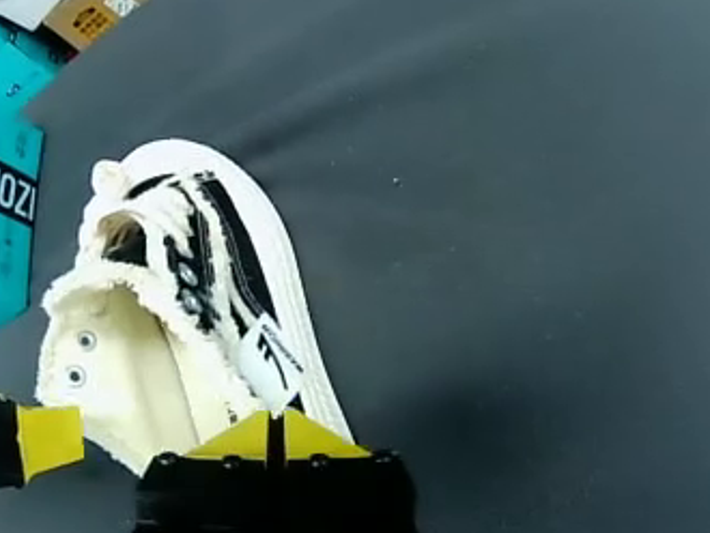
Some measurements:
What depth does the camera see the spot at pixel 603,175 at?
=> About 208 millimeters.
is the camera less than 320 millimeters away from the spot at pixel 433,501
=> Yes.
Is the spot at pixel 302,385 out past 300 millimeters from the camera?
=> No.
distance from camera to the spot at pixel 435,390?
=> About 208 millimeters.
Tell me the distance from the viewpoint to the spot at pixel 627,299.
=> About 188 millimeters.
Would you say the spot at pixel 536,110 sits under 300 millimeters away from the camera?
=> Yes.
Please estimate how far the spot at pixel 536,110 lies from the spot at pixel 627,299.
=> About 113 millimeters.
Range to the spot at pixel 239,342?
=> About 187 millimeters.
